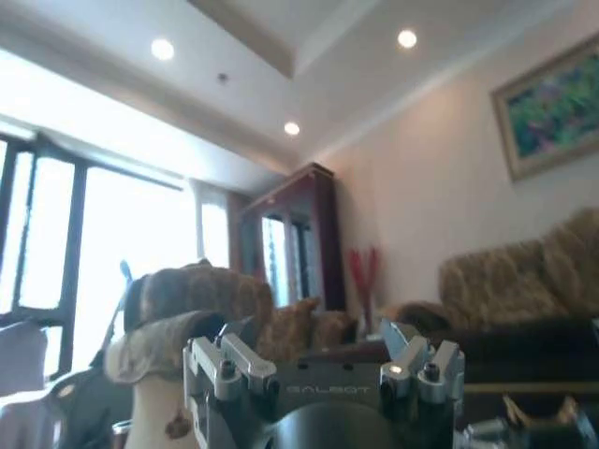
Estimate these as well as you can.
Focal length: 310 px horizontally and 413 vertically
**Question:** How far is pixel (x=344, y=323) from where the picture was taken, in m? Answer in a sentence.
**Answer:** From where the picture was taken, pixel (x=344, y=323) is about 1.94m away.

**Question:** Distance from pixel (x=259, y=306) to pixel (x=344, y=323), in m? Answer in a sentence.
**Answer:** The Euclidean distance from pixel (x=344, y=323) to pixel (x=259, y=306) measures 0.57m.

**Question:** Find the depth of pixel (x=259, y=306). I need it in m. Answer in a sentence.
**Answer:** Judging by eye, pixel (x=259, y=306) is 2.05m from the camera.

